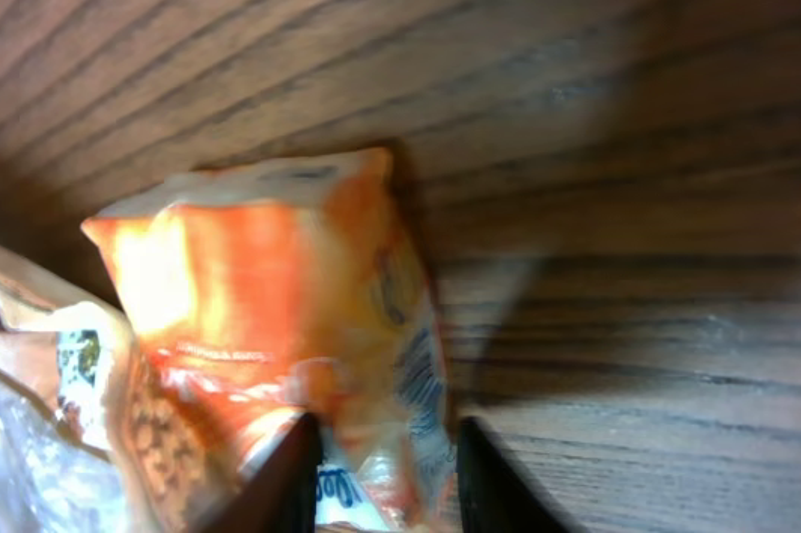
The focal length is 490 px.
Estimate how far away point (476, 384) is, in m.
0.100
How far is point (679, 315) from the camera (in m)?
0.077
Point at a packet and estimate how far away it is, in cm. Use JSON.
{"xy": [259, 255], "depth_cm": 7.0}
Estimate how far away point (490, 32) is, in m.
0.070
